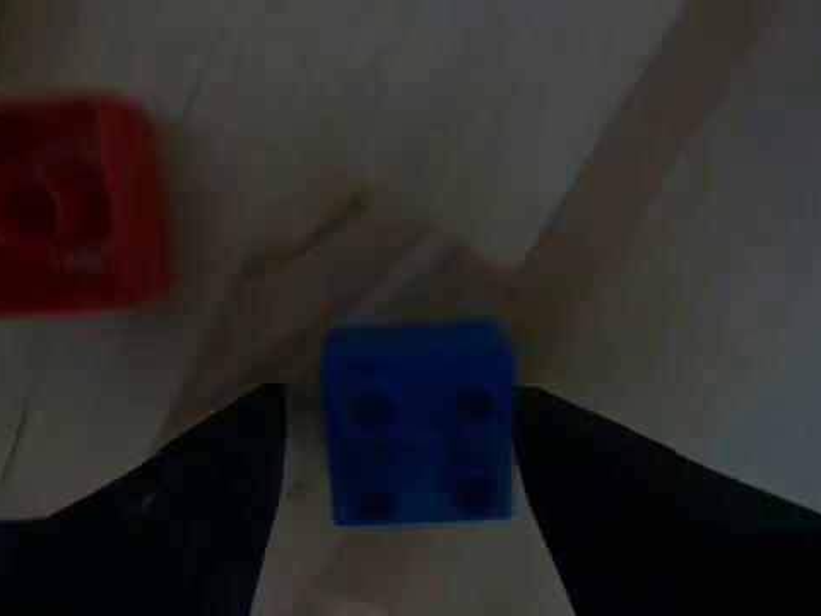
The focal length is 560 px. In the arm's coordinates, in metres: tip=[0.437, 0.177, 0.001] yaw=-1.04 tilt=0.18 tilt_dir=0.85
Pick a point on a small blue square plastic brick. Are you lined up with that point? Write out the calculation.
Small blue square plastic brick: at (416, 420)
Going straight down, the gripper lands at: (406, 405)
Error right in the picture: about 0.002 m
Error up in the picture: about 0.001 m
Picture right, in the arm's axes = (cos(yaw), sin(yaw)) = (cos(-1.04), sin(-1.04)) = (0.506, -0.862)
Picture up, in the arm's axes = (-sin(yaw), cos(yaw)) = (0.862, 0.506)
Move = error right * picture right + error up * picture up = 0.002 * (0.506, -0.862) + 0.001 * (0.862, 0.506) = (0.002, -0.001) m
Target = tip + move = (0.437, 0.177) + (0.002, -0.001) = (0.439, 0.176) m
Length of the move = sqrt(0.002^2 + (-0.001)^2) = 0.002 m
Lined up (within 0.02 m)? 0.002 < 0.02, so yes
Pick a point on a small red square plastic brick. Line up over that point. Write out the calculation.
Small red square plastic brick: at (26, 204)
Going straight down, the gripper lands at: (406, 405)
Error right in the picture: about -0.060 m
Error up in the picture: about 0.039 m
Picture right, in the arm's axes = (cos(yaw), sin(yaw)) = (cos(-1.04), sin(-1.04)) = (0.506, -0.862)
Picture up, in the arm's axes = (-sin(yaw), cos(yaw)) = (0.862, 0.506)
Move = error right * picture right + error up * picture up = -0.060 * (0.506, -0.862) + 0.039 * (0.862, 0.506) = (0.003, 0.071) m
Target = tip + move = (0.437, 0.177) + (0.003, 0.071) = (0.440, 0.248) m
Length of the move = sqrt(0.003^2 + 0.071^2) = 0.071 m
Lined up to begin with (within 0.02 m)? 0.071 >= 0.02, so no
